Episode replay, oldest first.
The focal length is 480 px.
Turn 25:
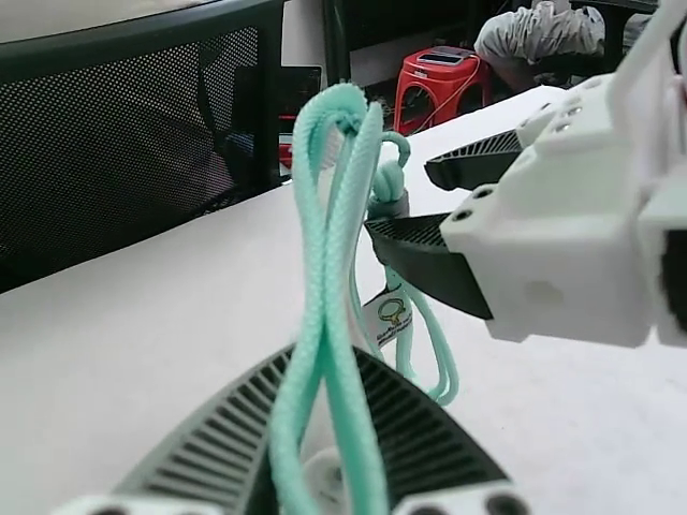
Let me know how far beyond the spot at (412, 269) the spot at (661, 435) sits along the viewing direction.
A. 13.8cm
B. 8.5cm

A

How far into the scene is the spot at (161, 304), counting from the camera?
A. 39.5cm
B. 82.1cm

A

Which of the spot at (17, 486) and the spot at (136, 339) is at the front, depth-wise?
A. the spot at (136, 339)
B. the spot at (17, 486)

B

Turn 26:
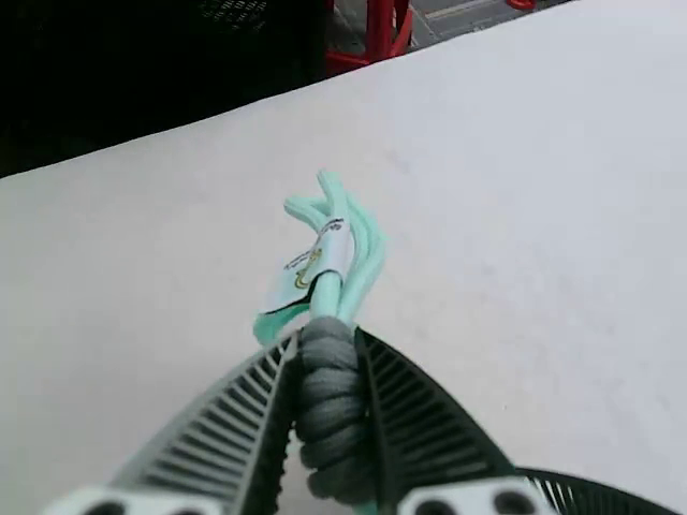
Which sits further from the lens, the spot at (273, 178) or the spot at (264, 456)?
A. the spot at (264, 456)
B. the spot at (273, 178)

B

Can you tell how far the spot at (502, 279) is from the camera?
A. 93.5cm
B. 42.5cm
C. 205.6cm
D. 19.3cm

B

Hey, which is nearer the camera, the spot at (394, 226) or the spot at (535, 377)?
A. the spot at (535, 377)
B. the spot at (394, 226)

A

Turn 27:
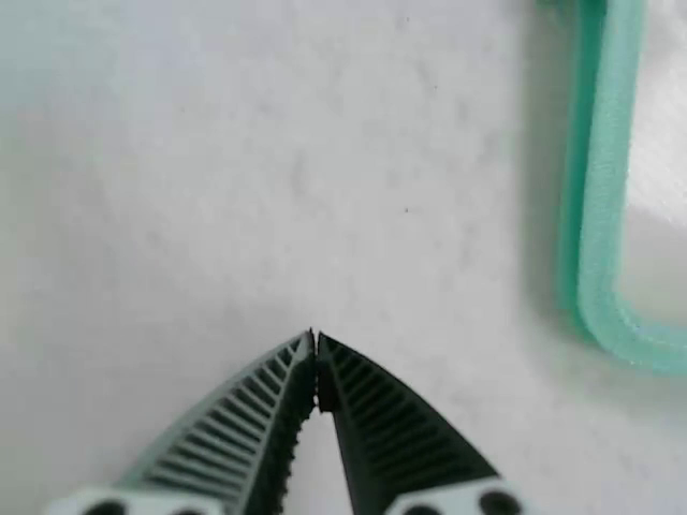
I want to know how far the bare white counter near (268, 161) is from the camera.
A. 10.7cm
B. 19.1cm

B

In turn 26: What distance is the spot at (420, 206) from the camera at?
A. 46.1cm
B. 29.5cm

A

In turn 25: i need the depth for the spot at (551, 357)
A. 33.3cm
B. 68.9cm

A

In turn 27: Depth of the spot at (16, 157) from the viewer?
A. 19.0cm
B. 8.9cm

A

